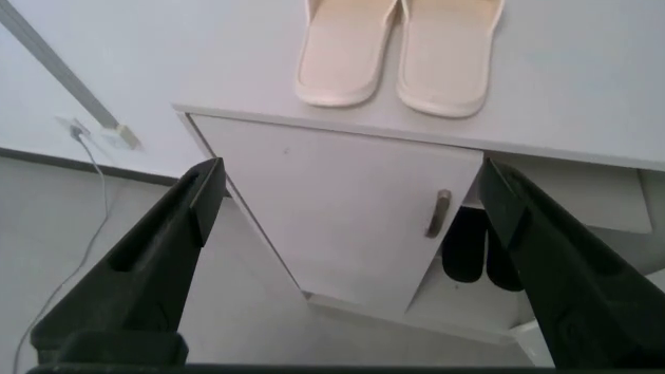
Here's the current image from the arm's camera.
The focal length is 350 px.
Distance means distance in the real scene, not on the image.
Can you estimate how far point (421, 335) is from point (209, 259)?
~633 mm

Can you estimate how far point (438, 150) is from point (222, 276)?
~867 mm

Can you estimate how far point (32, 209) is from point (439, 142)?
~1452 mm

